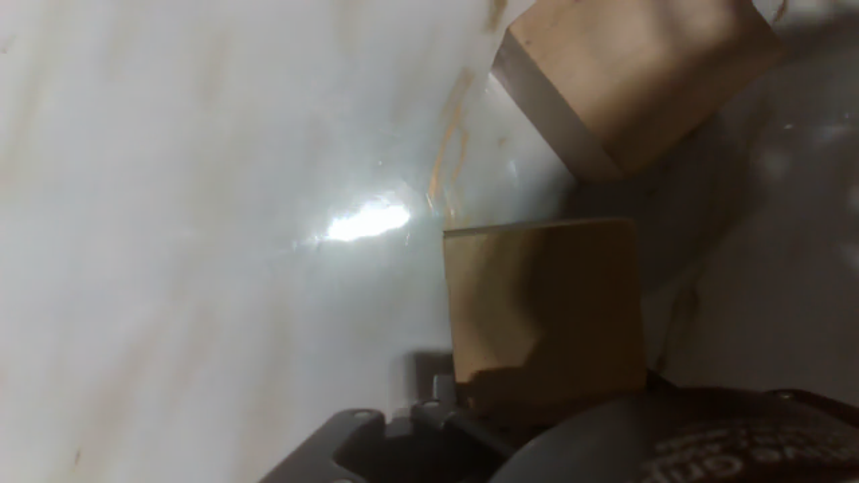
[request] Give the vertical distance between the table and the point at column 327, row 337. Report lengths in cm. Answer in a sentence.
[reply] It's 0.0 cm up.
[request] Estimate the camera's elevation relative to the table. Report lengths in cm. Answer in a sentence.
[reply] The camera is at 24.1 cm.
